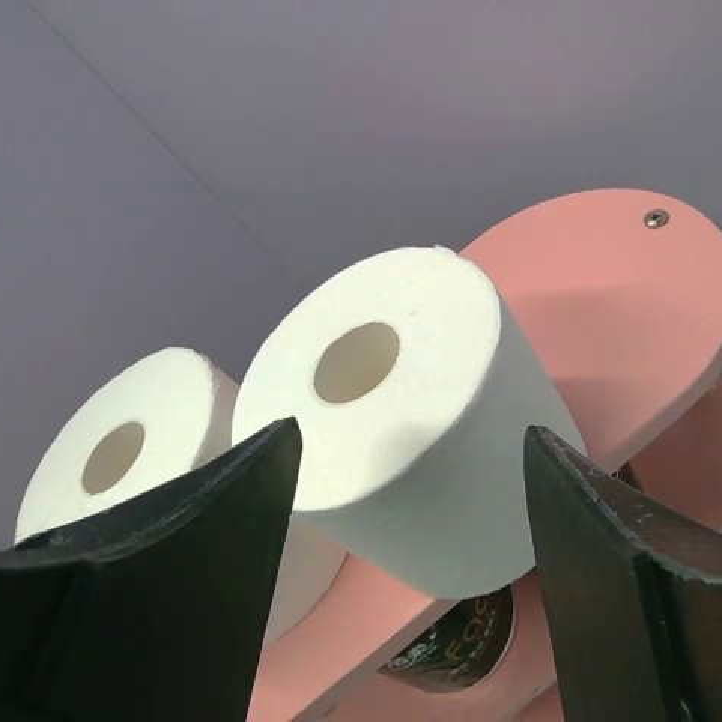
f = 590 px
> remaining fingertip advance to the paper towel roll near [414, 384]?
Approximately 1.3 in.
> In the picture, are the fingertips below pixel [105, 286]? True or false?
True.
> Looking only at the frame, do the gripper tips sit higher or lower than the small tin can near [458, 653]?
The gripper tips are higher in the frame.
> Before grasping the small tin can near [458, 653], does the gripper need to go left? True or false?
false
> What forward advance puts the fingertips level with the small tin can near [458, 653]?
That'd be 0.3 in.
